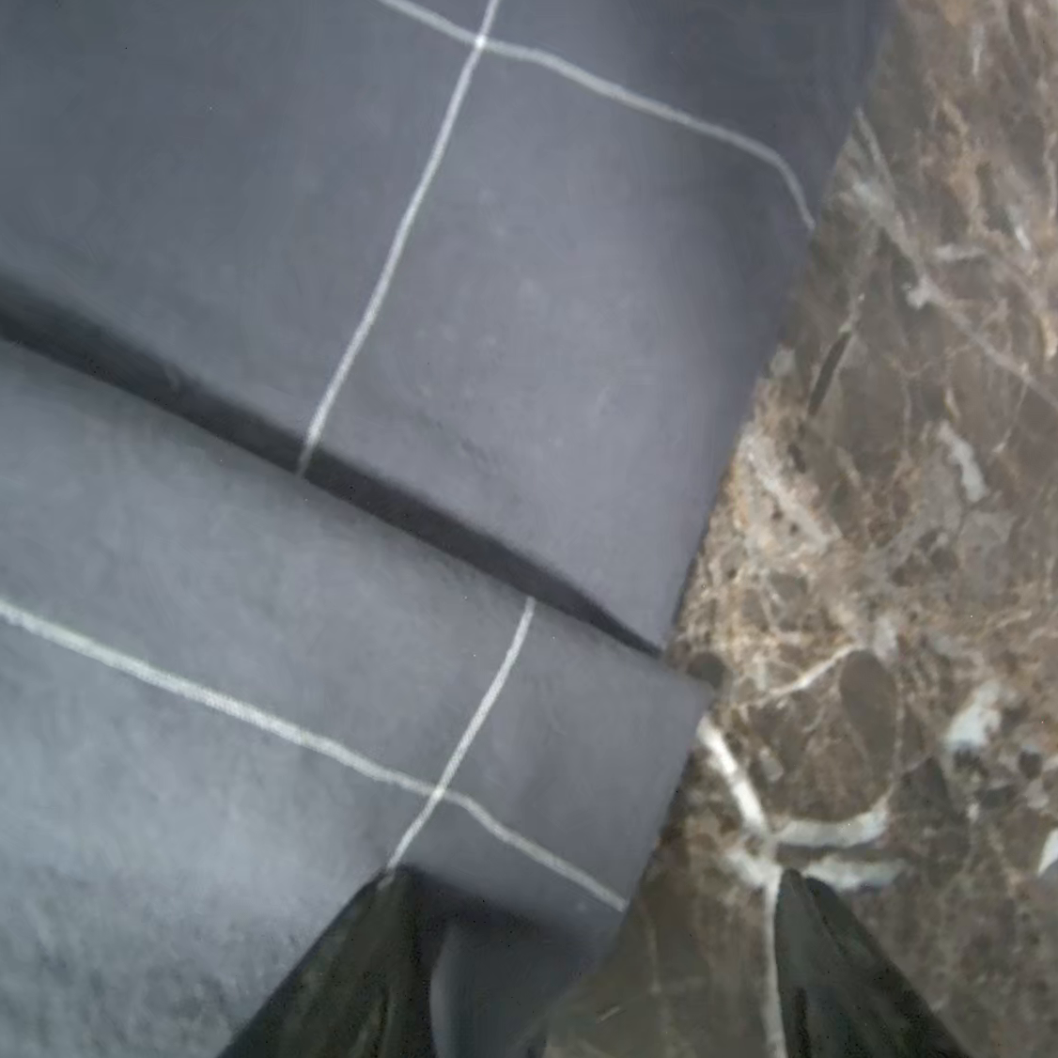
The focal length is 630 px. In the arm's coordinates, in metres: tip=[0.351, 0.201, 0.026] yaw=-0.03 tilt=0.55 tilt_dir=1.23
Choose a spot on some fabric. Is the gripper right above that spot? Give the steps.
Fabric: pixel (404, 216)
Where the gripper would land: (588, 894)
Offset right in the picture ≈ -0.030 m
Offset up in the picture ≈ 0.096 m
Picture right, in the arm's axes = (cos(yaw), sin(yaw)) = (cos(-0.03), sin(-0.03)) = (1.000, -0.030)
Picture up, in the arm's axes = (-sin(yaw), cos(yaw)) = (0.030, 1.000)
Move = offset right · picture right + offset up · picture up = -0.030 · (1.000, -0.030) + 0.096 · (0.030, 1.000) = (-0.027, 0.097) m
Target = tip + move = (0.351, 0.201) + (-0.027, 0.097) = (0.324, 0.298) m
Distance to move = √((-0.027)² + 0.097²) = 0.101 m
Lined up (within 0.02 m)? 0.101 ≥ 0.02, so no
